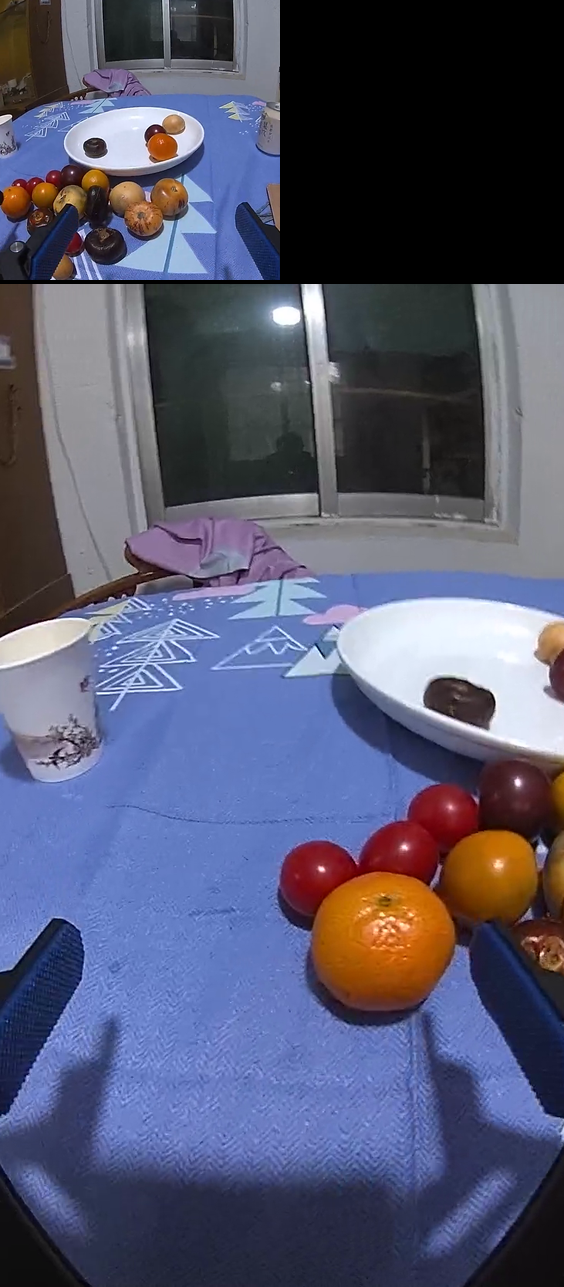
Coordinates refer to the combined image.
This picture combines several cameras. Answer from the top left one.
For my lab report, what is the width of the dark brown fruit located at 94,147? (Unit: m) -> About 0.040 metres.
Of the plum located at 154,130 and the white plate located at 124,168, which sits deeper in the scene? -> The plum.
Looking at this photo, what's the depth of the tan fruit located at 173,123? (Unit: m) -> About 0.392 metres.
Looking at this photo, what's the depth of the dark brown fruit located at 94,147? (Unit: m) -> About 0.321 metres.
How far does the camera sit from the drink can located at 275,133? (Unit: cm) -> About 31.1 centimetres.
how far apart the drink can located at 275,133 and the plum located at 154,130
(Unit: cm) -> About 21.7 centimetres.
